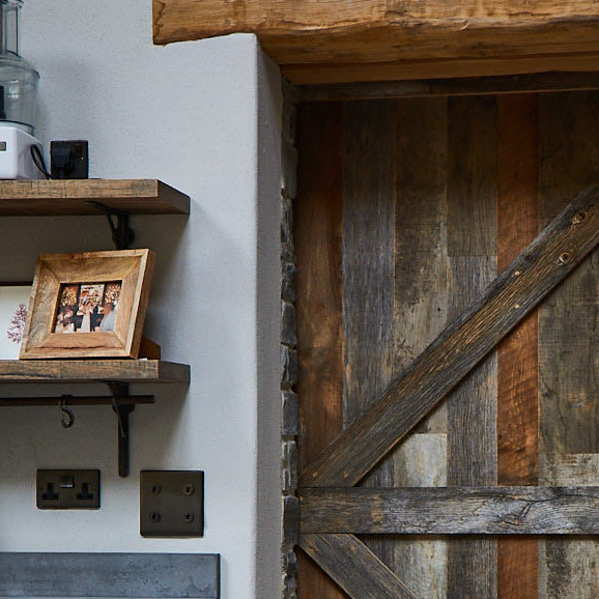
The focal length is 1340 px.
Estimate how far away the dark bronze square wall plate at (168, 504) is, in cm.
285.5
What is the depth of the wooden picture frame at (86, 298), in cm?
273.4
